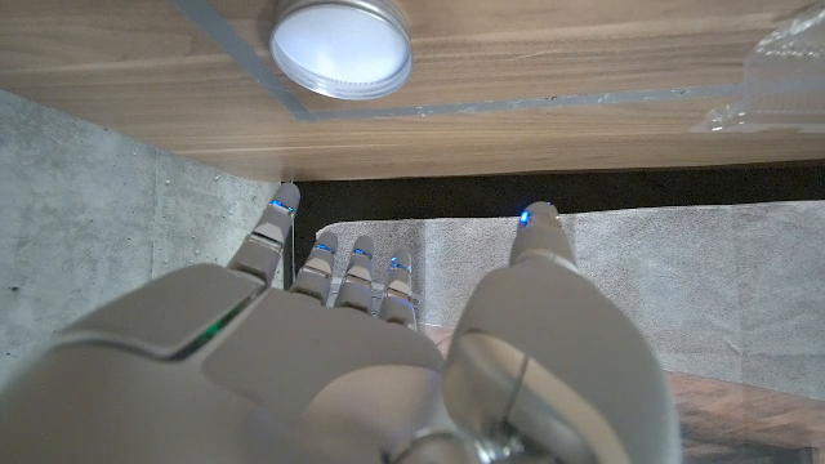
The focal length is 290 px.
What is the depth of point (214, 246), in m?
0.48
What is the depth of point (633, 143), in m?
0.35
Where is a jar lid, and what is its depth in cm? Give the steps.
Position in the image: (340, 47)
Opposite edges: (270, 50), (410, 50)
Size in pixels = 410 - 270 = 140 px
Real size ≈ 8.5 cm
Distance from the camera = focal length × real size / size in pixels = 290 × 8.5 / 140 = 17.6 cm
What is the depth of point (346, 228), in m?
0.48
